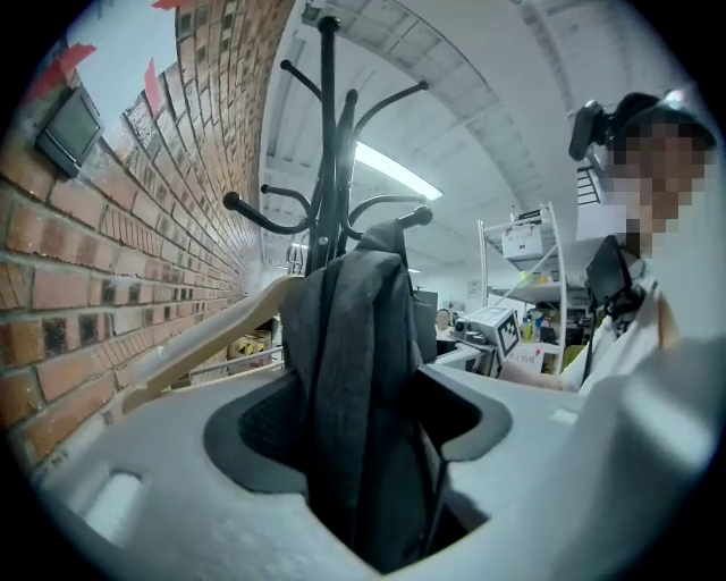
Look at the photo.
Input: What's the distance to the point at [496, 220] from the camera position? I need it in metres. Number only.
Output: 2.586
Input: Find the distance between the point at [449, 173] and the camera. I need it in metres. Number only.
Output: 1.780
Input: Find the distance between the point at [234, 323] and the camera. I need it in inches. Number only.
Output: 6.8
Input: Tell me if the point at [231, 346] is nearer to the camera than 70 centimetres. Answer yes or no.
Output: No.
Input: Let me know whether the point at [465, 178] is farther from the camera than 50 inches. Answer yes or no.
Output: Yes.
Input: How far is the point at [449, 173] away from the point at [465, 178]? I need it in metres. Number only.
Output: 0.243
